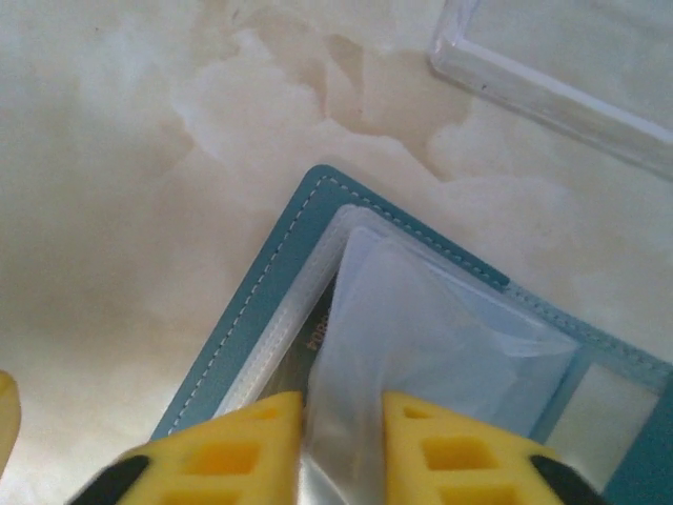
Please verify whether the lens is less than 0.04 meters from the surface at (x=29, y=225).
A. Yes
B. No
B. No
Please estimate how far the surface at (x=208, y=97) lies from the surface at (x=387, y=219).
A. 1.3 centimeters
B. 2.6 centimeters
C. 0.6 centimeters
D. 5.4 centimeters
D. 5.4 centimeters
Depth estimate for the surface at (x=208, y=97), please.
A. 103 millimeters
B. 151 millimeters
A. 103 millimeters
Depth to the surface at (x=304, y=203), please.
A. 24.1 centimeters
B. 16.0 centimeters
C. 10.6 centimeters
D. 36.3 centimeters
C. 10.6 centimeters
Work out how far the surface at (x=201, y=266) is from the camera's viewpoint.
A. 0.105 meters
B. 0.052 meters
A. 0.105 meters
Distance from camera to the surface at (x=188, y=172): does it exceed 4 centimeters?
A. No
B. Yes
B. Yes
